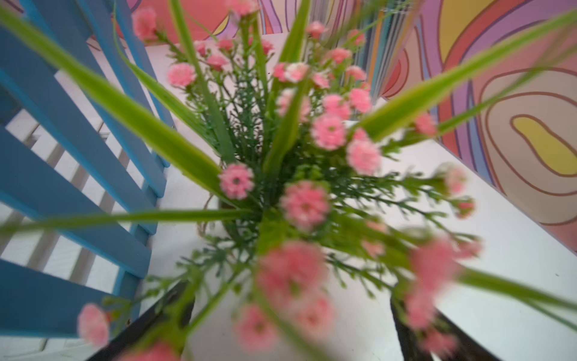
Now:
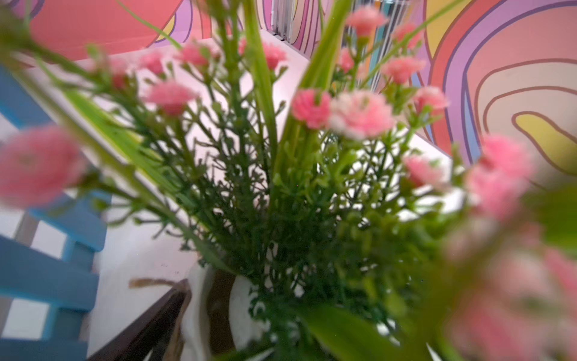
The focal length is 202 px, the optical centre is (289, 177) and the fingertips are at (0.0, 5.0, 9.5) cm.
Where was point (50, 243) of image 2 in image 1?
[136, 178]
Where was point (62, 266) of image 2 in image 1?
[141, 193]
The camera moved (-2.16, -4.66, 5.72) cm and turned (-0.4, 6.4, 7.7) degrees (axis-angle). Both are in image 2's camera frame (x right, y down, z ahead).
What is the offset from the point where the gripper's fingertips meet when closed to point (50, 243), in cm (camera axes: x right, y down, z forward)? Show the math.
In image 1: (136, 178)
Lens distortion: small, but non-square pixels can throw off triangulation
Estimated depth ≈ 13.8 cm
Right of the camera ≈ -16.4 cm
Down from the camera ≈ 4.3 cm
Offset = (right, down, depth) - fingertips = (-16.4, 4.3, 13.8) - (0.0, 5.0, 9.5) = (-16.4, -0.7, 4.3) cm
Between the fingers? no
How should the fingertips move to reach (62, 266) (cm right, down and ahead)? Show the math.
In image 1: (141, 193)
Lens distortion: small, but non-square pixels can throw off triangulation
Estimated depth ≈ 11.6 cm
Right of the camera ≈ -13.1 cm
Down from the camera ≈ 4.8 cm
Offset = (right, down, depth) - fingertips = (-13.1, 4.8, 11.6) - (0.0, 5.0, 9.5) = (-13.1, -0.2, 2.1) cm
Between the fingers? no
